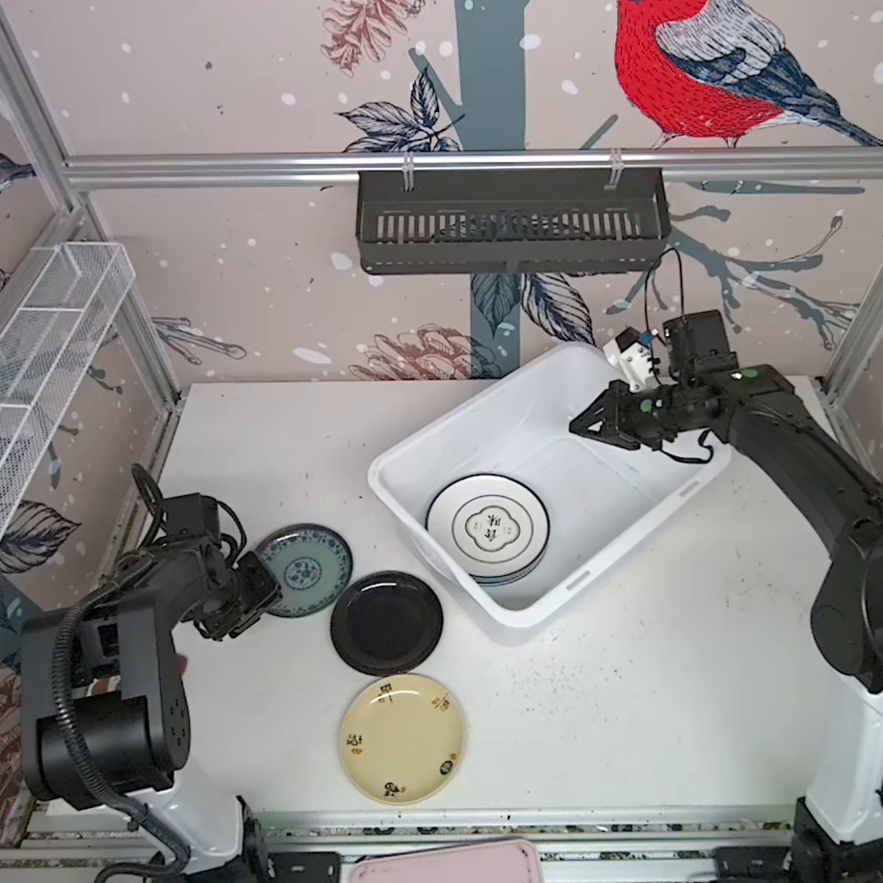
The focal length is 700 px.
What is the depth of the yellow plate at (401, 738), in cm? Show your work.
Real size ≈ 15.5 cm
Edges: (337, 738), (465, 738)
Apparent size = 465 − 337 = 128 px
Distance from the camera = focal length × real size ÷ apparent size = 700 × 15.5 ÷ 128 = 84.8 cm
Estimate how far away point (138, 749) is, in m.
0.467
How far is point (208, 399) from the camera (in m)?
1.242
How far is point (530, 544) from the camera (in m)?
0.997
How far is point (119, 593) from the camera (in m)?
0.538
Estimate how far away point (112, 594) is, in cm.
53.8
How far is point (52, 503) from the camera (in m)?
0.959
